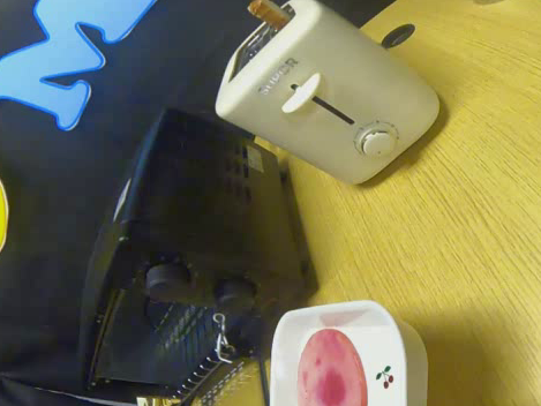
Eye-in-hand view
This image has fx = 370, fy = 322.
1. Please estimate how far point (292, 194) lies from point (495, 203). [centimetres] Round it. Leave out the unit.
28
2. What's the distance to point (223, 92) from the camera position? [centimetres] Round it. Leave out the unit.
30
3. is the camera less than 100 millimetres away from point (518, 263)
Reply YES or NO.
NO
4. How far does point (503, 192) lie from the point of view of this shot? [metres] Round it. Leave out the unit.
0.23
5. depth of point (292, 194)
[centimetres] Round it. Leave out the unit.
47
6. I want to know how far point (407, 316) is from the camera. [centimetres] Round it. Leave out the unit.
24
